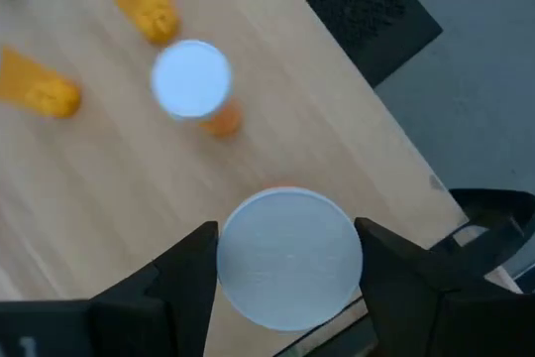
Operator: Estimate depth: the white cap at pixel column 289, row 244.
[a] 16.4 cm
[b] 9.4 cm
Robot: b
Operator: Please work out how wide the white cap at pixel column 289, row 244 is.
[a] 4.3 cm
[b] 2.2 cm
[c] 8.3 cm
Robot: a
